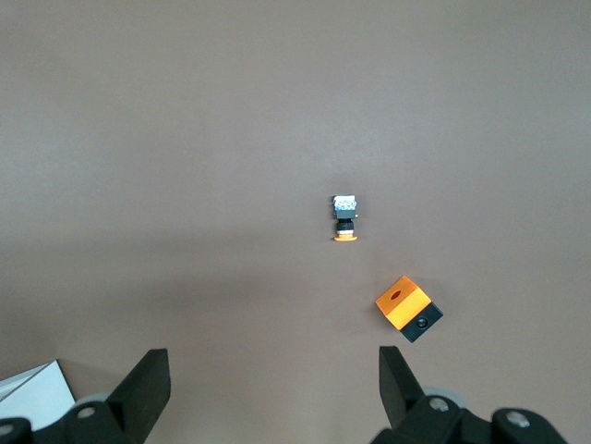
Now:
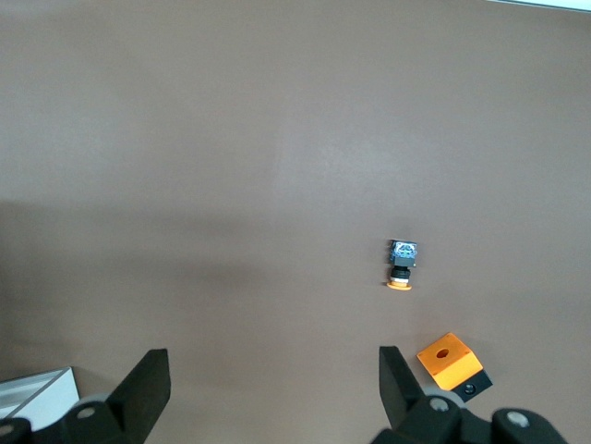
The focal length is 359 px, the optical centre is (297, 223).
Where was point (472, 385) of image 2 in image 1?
[424, 319]
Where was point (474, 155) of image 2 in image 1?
[398, 104]
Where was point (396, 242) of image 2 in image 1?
[336, 197]
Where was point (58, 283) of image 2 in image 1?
[30, 284]
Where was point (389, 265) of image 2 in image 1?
[334, 221]
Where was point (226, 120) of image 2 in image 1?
[159, 107]
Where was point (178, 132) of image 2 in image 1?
[117, 125]
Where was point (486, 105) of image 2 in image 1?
[401, 55]
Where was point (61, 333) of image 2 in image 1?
[40, 330]
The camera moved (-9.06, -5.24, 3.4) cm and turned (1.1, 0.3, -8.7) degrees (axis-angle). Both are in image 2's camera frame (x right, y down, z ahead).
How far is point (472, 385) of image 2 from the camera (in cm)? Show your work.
Match in image 1: (424, 319)
Lens distortion: small
With the camera's turn undone = (424, 319) rotated by (-1.1, -0.3, 8.7) degrees = (406, 344)
Shift in x = 406 − 472 = -66 px
Pixels from centre = 406 − 297 = 109 px
Depth = (focal length × move right − pixels from centre × move ahead) ÷ shift = (359 × (-9.06) − 109 × 3.4) ÷ (-66) = (-3252.54 − 370.6) ÷ (-66) = -3623.14 ÷ (-66) = 54.9 cm
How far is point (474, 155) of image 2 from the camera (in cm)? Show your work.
Match in image 1: (398, 104)
Lens distortion: small
With the camera's turn undone = (398, 104) rotated by (-1.1, -0.3, 8.7) degrees = (412, 128)
Shift in x = 412 − 474 = -62 px
Pixels from centre = 412 − 297 = 115 px
Depth = (focal length × move right − pixels from centre × move ahead) ÷ shift = (359 × (-9.06) − 115 × 3.4) ÷ (-62) = (-3252.54 − 391) ÷ (-62) = -3643.54 ÷ (-62) = 58.8 cm
